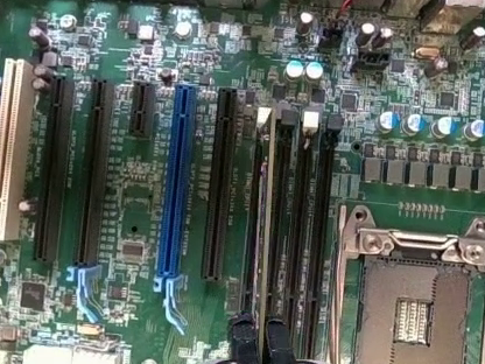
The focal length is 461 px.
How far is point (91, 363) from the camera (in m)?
0.216
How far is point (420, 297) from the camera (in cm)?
21.2
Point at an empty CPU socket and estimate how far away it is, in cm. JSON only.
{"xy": [420, 304], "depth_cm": 21.2}
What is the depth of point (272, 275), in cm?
21.6
